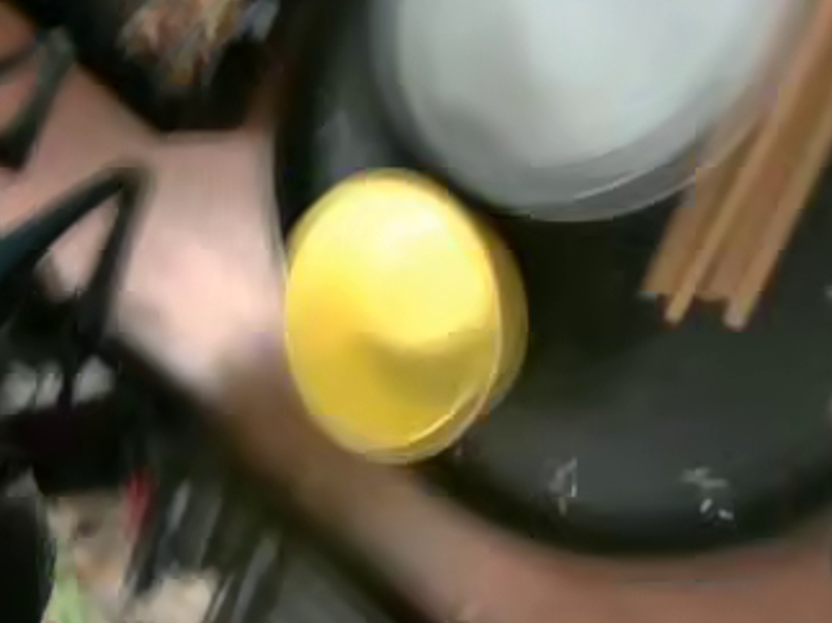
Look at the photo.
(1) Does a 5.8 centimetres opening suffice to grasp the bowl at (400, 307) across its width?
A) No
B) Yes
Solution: A) No
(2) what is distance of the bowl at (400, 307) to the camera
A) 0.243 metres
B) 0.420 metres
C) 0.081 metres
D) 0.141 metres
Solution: B) 0.420 metres
